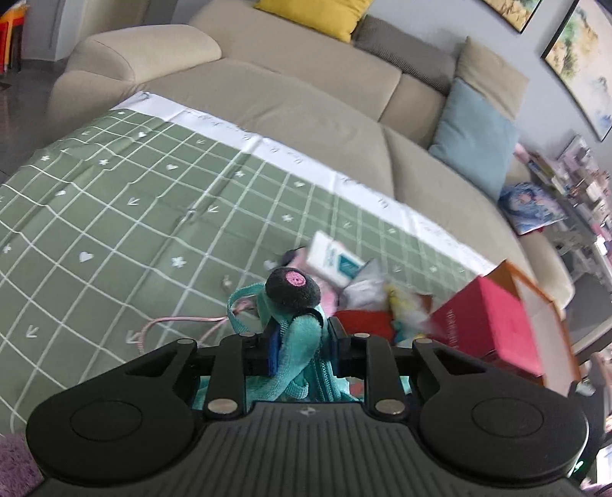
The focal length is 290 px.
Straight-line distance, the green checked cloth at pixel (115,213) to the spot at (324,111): 0.692 m.
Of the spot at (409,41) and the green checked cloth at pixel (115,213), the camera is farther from the spot at (409,41).
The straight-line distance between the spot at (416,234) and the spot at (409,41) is 1.019 m.
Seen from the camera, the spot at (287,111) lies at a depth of 0.664 m.
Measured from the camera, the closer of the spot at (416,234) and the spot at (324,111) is the spot at (416,234).
